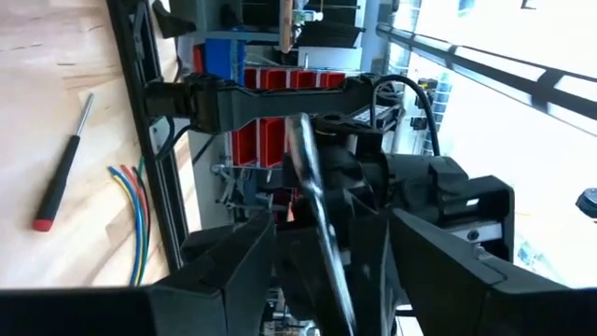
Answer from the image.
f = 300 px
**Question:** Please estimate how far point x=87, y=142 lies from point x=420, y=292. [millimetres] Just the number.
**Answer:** 416

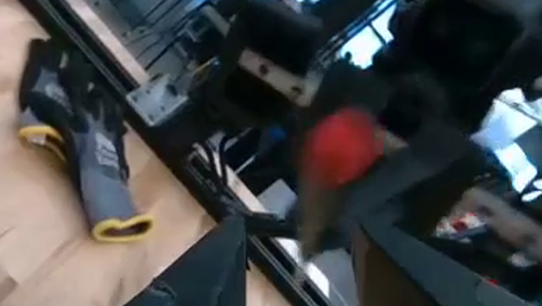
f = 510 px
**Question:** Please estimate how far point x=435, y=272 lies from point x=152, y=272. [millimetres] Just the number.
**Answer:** 434

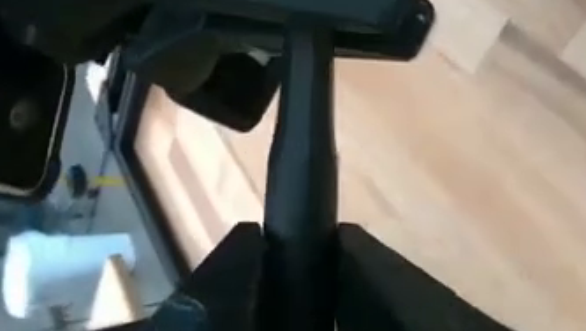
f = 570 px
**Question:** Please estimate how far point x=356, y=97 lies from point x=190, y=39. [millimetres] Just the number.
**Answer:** 230

